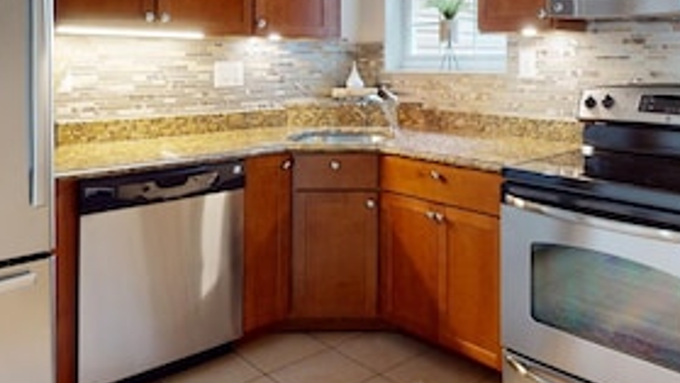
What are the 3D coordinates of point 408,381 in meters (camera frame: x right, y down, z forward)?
(0.29, 0.74, 2.54)

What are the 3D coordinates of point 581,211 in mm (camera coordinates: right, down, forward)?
(759, 59, 1901)

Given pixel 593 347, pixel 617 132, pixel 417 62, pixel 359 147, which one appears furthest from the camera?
pixel 417 62

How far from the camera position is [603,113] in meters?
2.40

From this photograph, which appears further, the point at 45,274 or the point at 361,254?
the point at 361,254

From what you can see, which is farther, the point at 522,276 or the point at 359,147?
the point at 359,147

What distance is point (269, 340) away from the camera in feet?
9.80

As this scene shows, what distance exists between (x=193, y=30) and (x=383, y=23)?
3.84 ft

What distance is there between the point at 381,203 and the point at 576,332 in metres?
1.09

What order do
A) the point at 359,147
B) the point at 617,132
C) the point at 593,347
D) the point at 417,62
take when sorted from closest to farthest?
1. the point at 593,347
2. the point at 617,132
3. the point at 359,147
4. the point at 417,62

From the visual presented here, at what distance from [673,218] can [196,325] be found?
6.04 feet

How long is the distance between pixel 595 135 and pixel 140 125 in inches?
78.8

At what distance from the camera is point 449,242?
2.52 metres

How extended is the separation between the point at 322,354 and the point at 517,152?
3.96ft

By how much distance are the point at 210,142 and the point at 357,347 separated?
1.11 meters

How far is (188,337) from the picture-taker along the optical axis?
2.64 meters

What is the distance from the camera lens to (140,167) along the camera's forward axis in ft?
7.86

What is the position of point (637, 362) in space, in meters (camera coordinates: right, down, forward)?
(0.89, 0.51, 1.82)

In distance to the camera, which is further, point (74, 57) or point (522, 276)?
point (74, 57)

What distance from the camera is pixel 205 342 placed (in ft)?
8.85

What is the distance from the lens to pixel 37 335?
6.99ft

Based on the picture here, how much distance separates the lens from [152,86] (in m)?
3.04

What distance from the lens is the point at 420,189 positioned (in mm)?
2611
